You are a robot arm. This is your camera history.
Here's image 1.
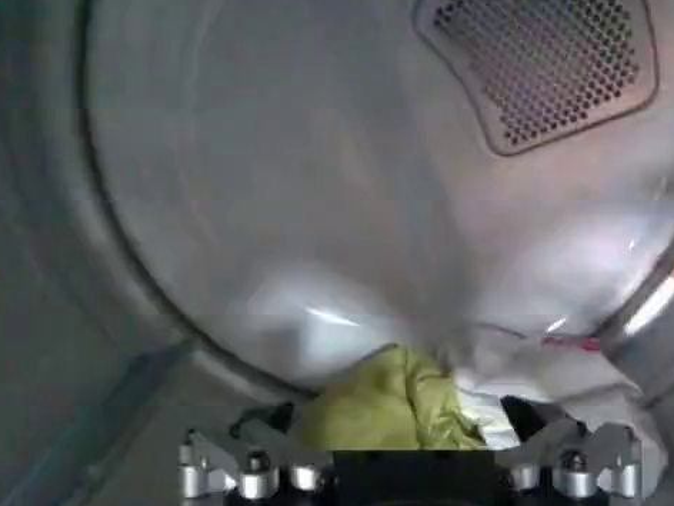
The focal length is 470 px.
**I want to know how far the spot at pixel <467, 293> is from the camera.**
approximately 51.3 cm

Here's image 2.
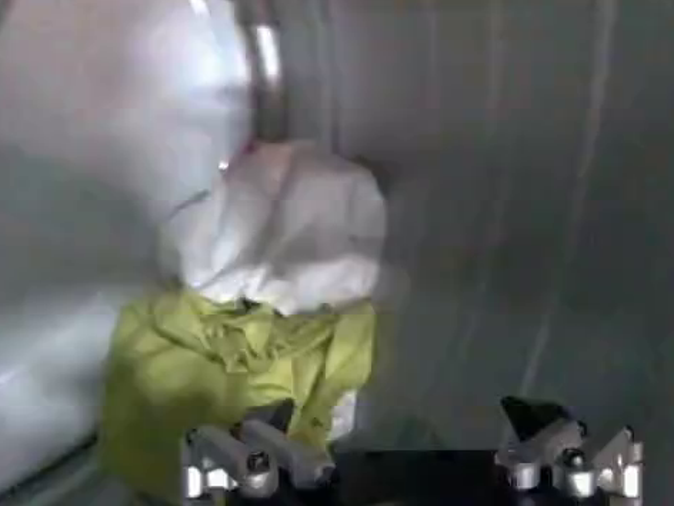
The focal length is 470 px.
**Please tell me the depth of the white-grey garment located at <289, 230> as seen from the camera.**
approximately 38.2 cm

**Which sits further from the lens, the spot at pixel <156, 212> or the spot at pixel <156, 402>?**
the spot at pixel <156, 212>

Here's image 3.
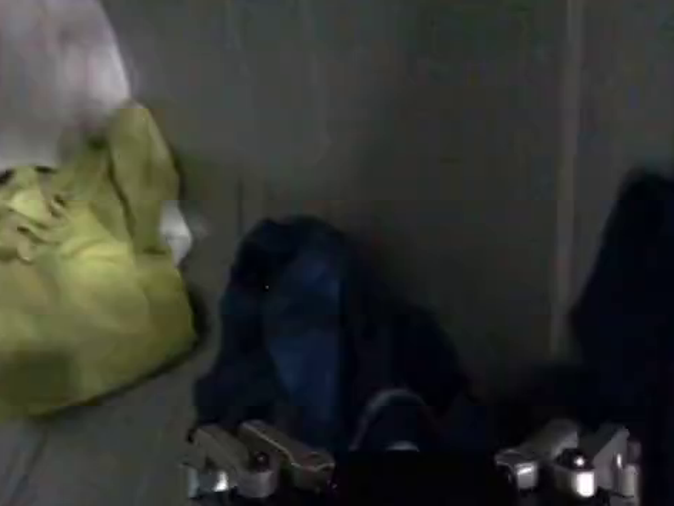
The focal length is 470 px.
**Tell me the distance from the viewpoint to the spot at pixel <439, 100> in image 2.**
approximately 31.3 cm

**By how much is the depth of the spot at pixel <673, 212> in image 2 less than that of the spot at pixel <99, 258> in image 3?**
11.0 cm

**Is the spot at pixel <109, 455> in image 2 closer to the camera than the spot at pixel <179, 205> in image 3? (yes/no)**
no

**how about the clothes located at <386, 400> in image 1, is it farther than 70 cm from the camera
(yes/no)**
no

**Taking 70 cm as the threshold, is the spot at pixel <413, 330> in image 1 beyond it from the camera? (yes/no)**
no

